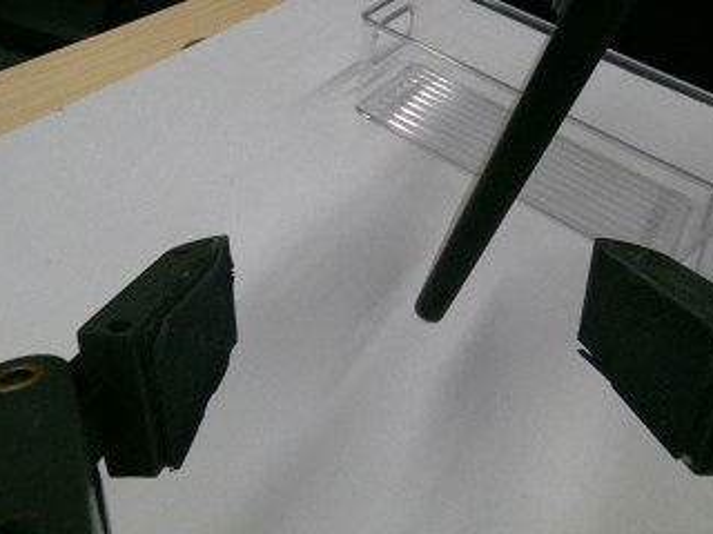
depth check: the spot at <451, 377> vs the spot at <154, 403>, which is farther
The spot at <451, 377>.

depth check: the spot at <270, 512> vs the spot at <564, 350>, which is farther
The spot at <564, 350>.

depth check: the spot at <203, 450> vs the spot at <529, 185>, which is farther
The spot at <529, 185>.

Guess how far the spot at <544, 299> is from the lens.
Roughly 28.6cm.

